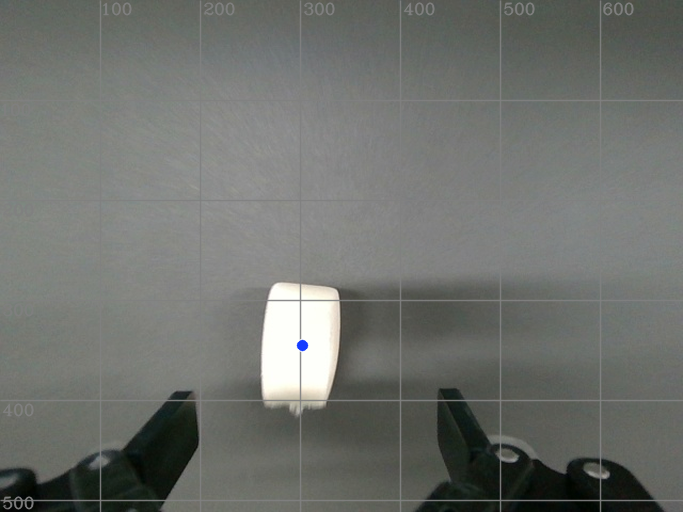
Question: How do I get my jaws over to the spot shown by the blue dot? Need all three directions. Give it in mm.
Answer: Left 9 mm, then up 20 mm, then forward 30 mm

